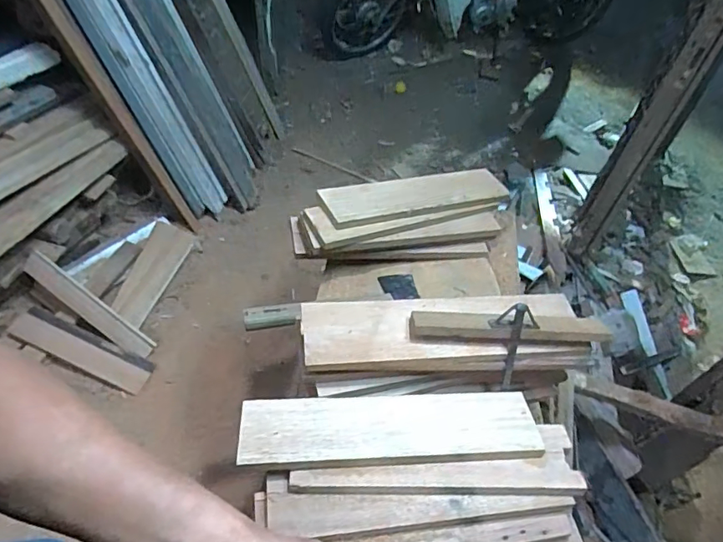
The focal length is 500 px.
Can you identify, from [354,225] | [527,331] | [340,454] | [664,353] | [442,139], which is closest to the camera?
[340,454]

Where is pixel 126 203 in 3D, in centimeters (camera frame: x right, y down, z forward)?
(-89.4, -25.7, 192.3)

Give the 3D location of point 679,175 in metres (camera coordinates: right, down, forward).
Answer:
(1.518, -0.455, 2.419)

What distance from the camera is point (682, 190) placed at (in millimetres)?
2386

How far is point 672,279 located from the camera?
2.033m

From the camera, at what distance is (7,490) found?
0.330m

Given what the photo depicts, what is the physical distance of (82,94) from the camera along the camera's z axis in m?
1.683

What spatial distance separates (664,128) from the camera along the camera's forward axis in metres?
1.403

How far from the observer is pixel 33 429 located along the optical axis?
13.06 inches

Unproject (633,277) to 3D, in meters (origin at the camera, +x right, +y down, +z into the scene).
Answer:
(1.007, 0.025, 1.865)

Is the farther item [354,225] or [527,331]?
[354,225]

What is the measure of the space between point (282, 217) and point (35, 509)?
1760 millimetres

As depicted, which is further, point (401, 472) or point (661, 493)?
point (661, 493)

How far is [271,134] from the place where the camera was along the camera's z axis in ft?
7.592

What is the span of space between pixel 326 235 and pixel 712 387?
87.5cm

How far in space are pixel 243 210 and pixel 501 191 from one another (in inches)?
46.88

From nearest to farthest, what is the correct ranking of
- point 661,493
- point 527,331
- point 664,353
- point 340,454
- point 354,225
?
point 340,454
point 527,331
point 354,225
point 661,493
point 664,353

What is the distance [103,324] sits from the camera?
61.43 inches

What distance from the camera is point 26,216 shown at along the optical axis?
145.8cm

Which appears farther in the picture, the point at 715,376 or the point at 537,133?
the point at 537,133

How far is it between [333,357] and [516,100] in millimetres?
2395

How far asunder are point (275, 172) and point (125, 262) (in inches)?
32.27

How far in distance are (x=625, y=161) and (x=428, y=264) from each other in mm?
828
